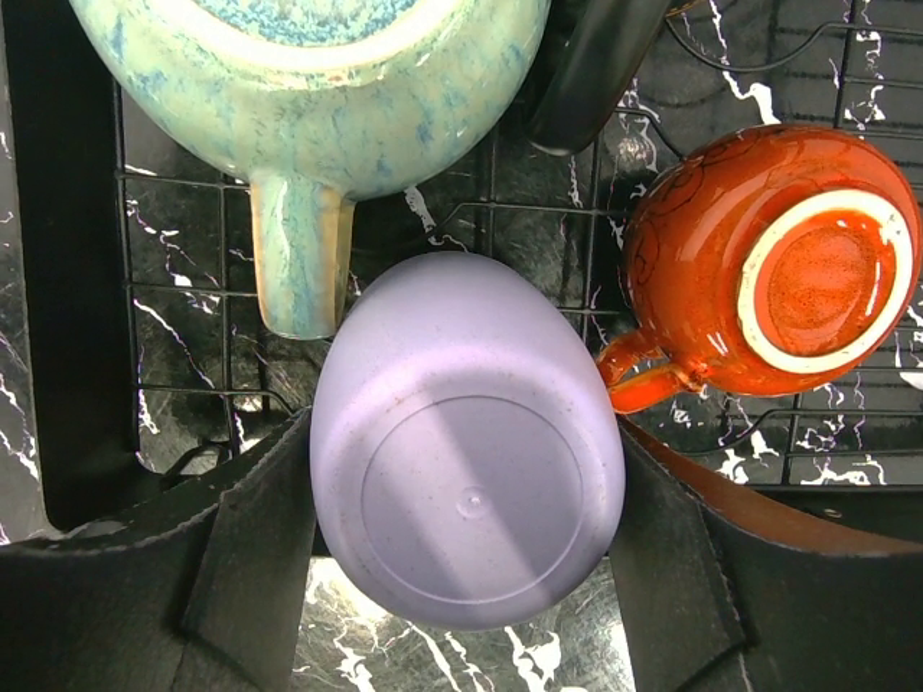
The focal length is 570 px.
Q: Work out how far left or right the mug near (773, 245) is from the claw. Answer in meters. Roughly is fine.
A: right: 0.08
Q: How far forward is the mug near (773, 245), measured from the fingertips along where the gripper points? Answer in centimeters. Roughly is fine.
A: 3
